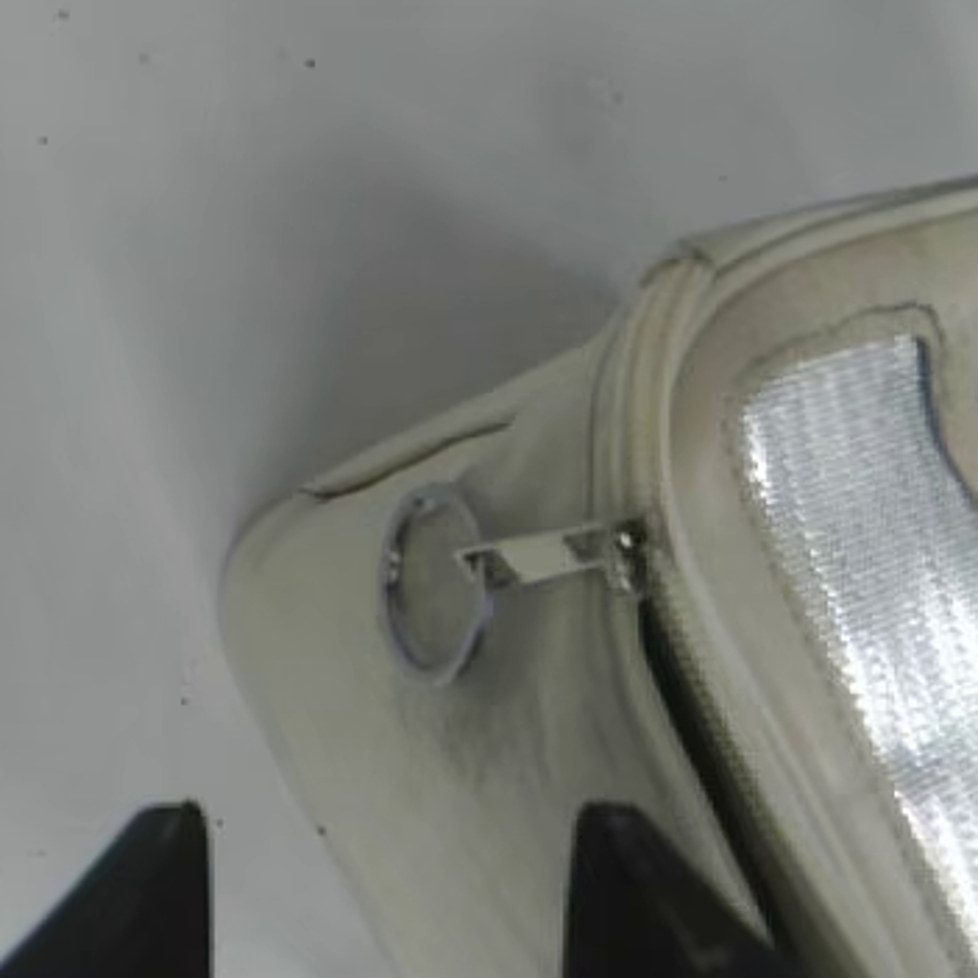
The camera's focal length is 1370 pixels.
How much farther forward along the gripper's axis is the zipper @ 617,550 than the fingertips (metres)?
0.056
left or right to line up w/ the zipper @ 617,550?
right
